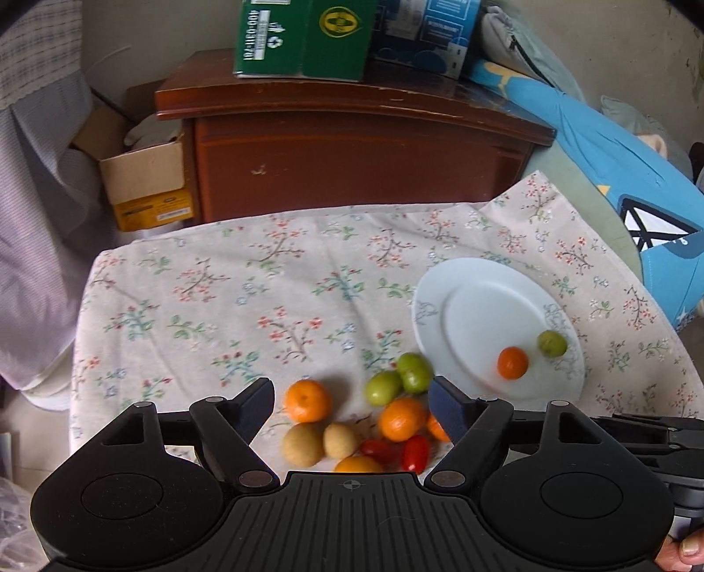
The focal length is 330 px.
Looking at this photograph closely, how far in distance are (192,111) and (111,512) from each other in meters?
0.287

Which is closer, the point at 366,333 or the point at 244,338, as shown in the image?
the point at 244,338

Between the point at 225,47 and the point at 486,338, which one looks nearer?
the point at 486,338

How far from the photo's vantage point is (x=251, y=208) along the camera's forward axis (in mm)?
338

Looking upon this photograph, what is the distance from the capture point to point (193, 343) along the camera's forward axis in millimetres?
251

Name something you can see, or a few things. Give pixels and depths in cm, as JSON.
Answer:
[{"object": "brown wooden cabinet", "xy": [352, 145], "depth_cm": 31.8}, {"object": "white plate", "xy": [475, 281], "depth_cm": 34.7}, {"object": "cardboard box", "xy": [145, 185], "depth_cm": 36.8}, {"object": "green box", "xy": [304, 37], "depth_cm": 20.5}]

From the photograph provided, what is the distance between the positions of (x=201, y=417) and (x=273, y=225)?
11.54 inches

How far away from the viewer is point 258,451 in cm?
20.7

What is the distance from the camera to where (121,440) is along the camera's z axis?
0.069 m

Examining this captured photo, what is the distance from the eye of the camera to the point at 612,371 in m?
0.304

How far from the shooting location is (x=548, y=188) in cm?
37.0

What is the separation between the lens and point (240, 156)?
0.935 ft

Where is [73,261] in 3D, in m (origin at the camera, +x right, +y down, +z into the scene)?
(-0.395, -0.060, 0.337)

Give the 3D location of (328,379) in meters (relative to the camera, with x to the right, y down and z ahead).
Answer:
(-0.019, 0.059, 0.253)

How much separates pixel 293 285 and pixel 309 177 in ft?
0.400

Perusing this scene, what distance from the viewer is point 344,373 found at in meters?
0.257

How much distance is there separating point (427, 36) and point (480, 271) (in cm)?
40.8

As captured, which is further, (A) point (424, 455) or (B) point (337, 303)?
(B) point (337, 303)
